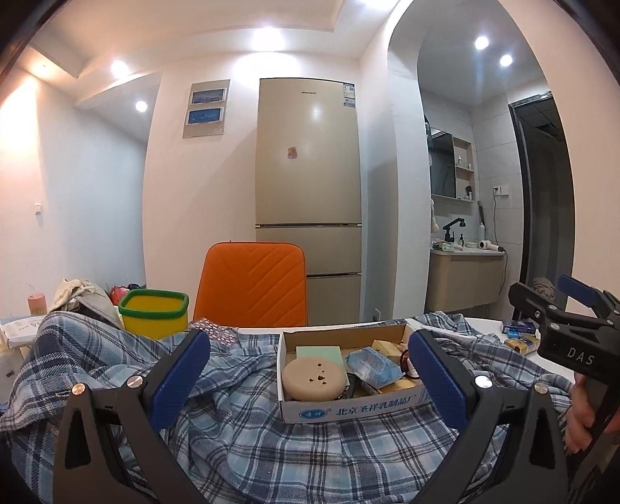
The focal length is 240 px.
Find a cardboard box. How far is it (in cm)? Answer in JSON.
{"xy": [349, 338], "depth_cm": 41.7}
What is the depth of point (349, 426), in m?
0.227
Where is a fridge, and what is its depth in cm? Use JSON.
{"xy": [309, 189], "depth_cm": 110.8}
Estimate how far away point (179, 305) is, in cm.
42.1
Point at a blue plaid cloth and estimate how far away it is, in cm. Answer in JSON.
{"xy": [229, 438], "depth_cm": 18.5}
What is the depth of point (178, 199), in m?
1.486
